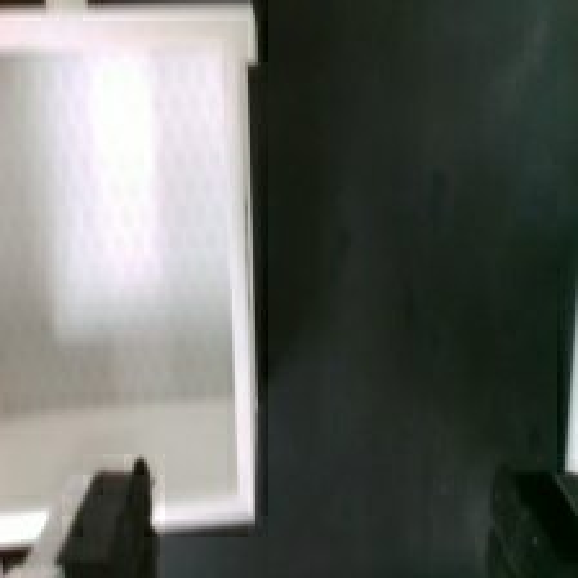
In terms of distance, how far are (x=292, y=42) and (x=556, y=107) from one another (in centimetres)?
10.2

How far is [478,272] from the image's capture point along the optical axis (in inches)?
6.47

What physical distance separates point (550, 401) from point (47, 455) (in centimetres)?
20.2

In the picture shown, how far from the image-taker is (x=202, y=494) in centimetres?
12.7

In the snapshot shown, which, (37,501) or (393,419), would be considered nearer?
(37,501)

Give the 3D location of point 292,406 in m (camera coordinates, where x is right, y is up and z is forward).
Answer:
(0.000, -0.028, 0.169)

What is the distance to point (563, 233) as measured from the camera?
0.538 ft

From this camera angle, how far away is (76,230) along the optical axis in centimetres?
15.2

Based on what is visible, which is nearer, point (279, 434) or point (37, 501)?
point (37, 501)

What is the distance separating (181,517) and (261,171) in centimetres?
7.3

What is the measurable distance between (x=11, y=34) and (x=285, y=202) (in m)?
0.088

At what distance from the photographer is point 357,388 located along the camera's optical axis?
0.555 feet

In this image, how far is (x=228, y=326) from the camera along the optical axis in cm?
16.1

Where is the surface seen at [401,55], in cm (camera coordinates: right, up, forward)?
(4.0, 4.7, 15.0)

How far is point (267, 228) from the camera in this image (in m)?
0.157

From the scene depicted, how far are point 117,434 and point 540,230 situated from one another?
17.2 centimetres

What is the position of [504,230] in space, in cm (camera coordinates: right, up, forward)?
(8.4, 1.2, 16.2)

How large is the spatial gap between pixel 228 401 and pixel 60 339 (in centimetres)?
6.5

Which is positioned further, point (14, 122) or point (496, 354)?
point (496, 354)

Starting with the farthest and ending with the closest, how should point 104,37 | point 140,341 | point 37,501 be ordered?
point 140,341, point 37,501, point 104,37

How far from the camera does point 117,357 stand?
16.0 cm

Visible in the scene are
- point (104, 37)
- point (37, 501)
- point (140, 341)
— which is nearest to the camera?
point (104, 37)

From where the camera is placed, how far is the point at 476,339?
0.169 metres
